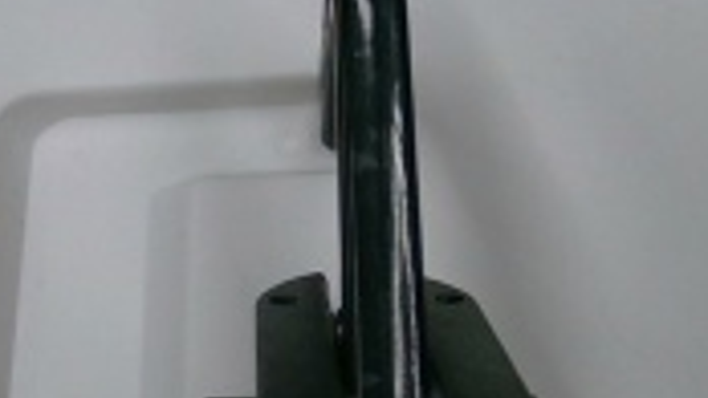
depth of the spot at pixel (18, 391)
Close to 6.5 inches.
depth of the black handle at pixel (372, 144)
Close to 3.6 inches.
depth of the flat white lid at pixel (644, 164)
Close to 7.0 inches.
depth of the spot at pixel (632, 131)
Close to 7.1 inches.
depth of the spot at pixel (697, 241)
Close to 6.7 inches.
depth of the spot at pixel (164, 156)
Close to 7.2 inches.
